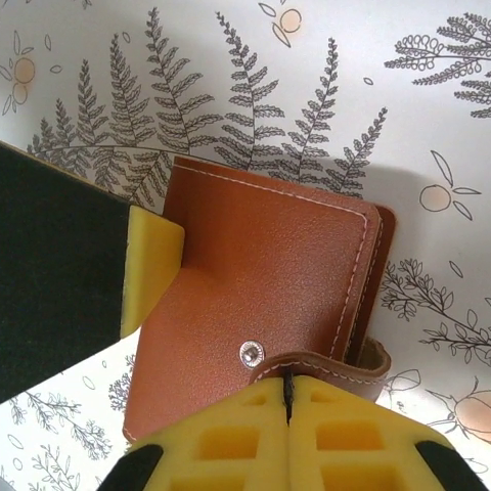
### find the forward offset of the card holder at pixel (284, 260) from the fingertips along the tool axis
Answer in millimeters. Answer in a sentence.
The remaining forward travel before the fingers are even with the card holder at pixel (284, 260) is 32 mm.

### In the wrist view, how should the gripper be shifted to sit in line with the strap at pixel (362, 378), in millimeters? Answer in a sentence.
In the plane perpendicular to the gripper's axis, the tool must move to align with the strap by 18 mm right and 1 mm up.

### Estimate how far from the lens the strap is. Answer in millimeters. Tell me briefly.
The camera is separated from the strap by 97 mm.

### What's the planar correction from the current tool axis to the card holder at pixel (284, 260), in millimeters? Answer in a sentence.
Depth aside, aligning with the card holder at pixel (284, 260) needs a move of 0 mm left and 20 mm up.

